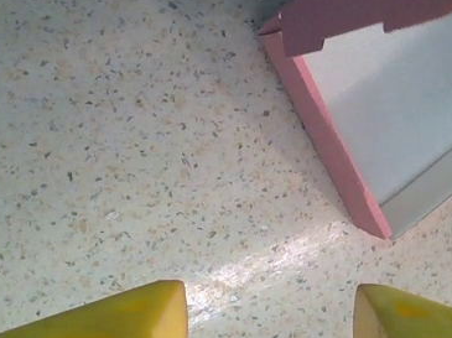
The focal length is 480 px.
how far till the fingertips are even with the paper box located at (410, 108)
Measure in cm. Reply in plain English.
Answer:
20.8 cm from the fingertips.
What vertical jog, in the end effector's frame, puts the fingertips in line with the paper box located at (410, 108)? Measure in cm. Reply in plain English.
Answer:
Go 5.1 cm down.
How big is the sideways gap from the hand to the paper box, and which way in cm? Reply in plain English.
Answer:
Should be 8.6 cm to the right.
